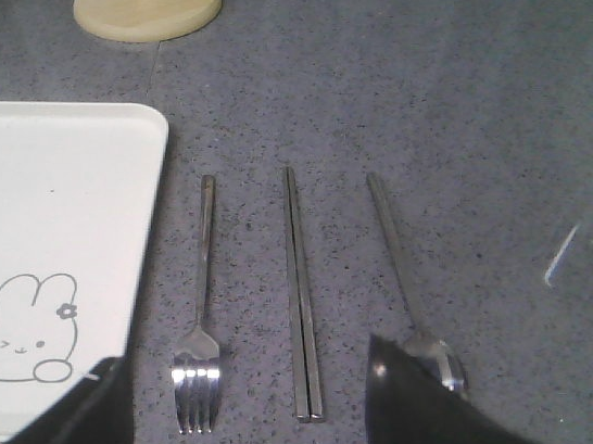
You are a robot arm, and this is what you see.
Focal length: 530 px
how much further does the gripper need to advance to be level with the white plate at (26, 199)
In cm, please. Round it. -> About 26 centimeters.
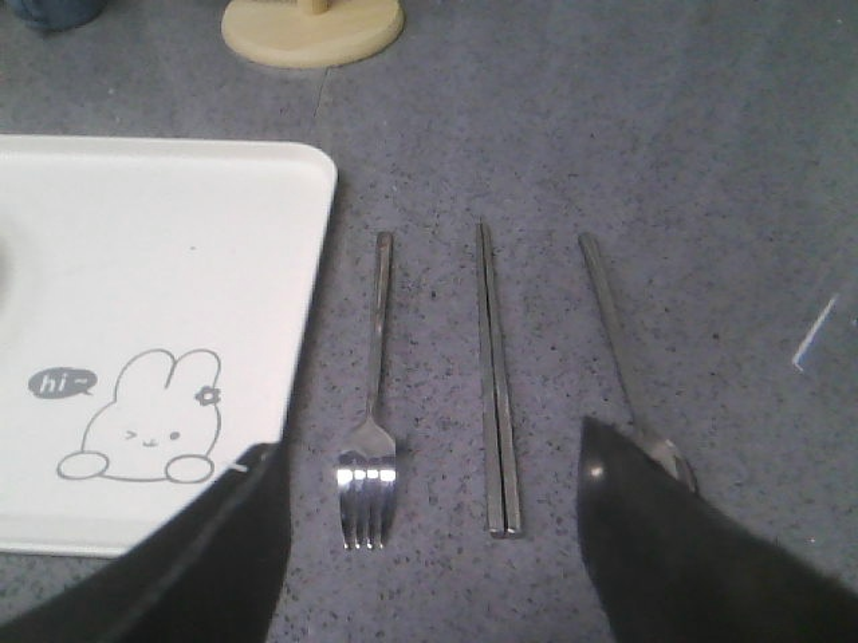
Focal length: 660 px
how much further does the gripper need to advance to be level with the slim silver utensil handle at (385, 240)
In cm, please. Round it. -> About 27 centimeters.
